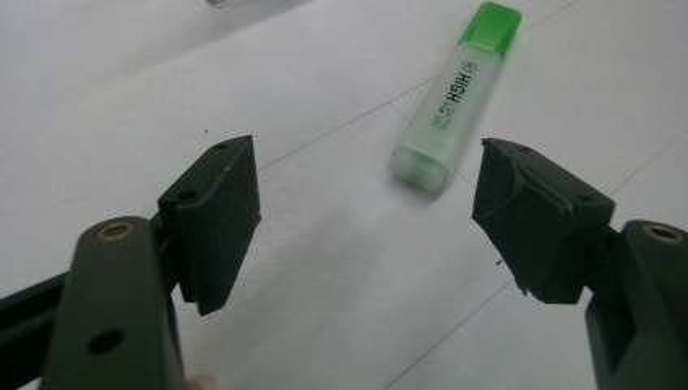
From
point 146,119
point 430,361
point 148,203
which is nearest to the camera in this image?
point 430,361

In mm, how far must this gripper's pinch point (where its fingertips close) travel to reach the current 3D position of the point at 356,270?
38

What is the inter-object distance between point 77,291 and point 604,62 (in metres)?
0.241

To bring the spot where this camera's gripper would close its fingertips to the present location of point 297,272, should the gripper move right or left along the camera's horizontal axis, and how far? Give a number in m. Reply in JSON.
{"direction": "left", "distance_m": 0.021}

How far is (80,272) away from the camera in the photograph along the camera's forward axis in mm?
62

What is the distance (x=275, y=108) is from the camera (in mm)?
164

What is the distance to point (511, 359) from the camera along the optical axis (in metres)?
0.115

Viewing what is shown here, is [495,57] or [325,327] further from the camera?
[495,57]

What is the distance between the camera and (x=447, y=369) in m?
0.113

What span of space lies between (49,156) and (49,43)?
2.98 inches

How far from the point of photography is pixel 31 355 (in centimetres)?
6.1

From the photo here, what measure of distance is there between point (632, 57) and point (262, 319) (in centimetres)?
22.9

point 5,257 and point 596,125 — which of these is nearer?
point 5,257

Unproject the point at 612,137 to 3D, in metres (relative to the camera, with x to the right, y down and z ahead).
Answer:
(0.125, -0.027, 0.163)

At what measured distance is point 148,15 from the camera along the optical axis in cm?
19.3

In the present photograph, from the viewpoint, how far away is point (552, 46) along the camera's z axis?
193 mm

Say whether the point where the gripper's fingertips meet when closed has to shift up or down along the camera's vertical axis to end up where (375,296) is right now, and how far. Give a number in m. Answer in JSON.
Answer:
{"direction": "down", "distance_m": 0.040}

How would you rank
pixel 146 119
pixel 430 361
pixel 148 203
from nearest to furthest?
1. pixel 430 361
2. pixel 148 203
3. pixel 146 119

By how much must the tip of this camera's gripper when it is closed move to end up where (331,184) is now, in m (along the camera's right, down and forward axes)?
(-0.010, 0.000, 0.037)

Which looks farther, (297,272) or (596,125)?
(596,125)

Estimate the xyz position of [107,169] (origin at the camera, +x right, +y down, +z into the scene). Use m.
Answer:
(-0.097, -0.011, 0.144)

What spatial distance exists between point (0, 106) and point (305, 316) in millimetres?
168

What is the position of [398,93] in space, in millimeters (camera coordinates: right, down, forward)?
(26, -50, 171)

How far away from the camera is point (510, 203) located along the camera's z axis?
0.094 meters

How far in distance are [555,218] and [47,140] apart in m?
0.191

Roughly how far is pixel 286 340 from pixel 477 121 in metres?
0.126

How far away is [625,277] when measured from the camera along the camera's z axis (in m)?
0.065
